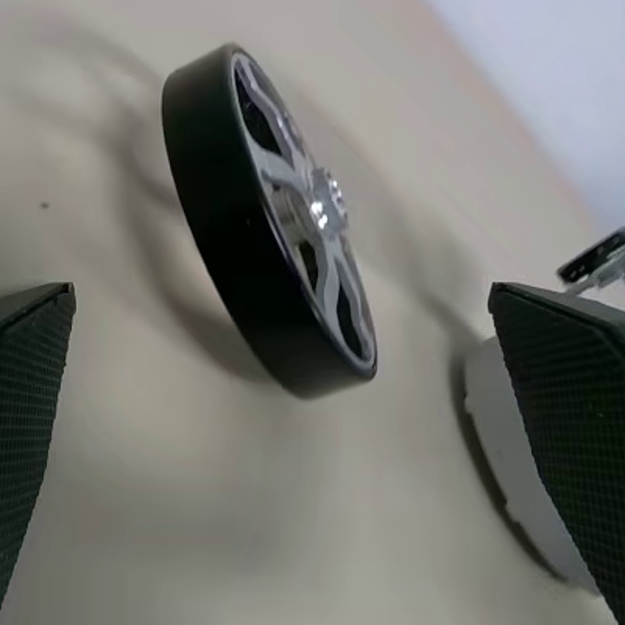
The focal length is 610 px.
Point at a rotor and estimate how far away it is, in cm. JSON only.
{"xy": [271, 228], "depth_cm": 10.2}
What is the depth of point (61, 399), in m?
0.100
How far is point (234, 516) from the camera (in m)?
0.114
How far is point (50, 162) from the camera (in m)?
0.129
